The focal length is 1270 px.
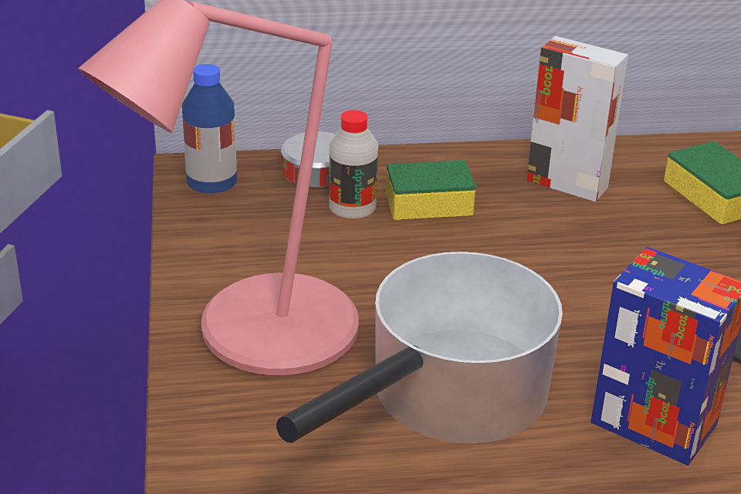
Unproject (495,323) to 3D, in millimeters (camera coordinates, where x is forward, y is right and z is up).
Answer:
(1262, 124, -75)

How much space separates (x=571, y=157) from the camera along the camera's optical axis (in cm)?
148.3

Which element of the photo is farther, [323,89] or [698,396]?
[323,89]

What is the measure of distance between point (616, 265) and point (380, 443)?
1.274 feet

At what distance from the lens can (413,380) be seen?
3.689 feet

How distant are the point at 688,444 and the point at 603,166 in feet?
1.478

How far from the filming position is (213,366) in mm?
1227

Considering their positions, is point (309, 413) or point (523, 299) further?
point (523, 299)

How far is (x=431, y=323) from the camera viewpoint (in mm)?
1268

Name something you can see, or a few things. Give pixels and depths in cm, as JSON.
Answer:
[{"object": "box", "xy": [667, 353], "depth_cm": 108.5}, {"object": "sponge", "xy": [430, 190], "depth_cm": 143.4}]

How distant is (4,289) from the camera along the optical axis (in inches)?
83.94

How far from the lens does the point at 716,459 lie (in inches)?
44.74

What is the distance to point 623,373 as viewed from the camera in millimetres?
1123

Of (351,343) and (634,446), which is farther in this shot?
(351,343)

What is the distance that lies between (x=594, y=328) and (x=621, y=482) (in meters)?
0.220

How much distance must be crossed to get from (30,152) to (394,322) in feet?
2.926

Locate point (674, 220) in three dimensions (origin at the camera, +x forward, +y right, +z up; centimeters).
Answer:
(146.8, 35.0, 3.1)

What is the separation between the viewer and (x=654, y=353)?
1.093m
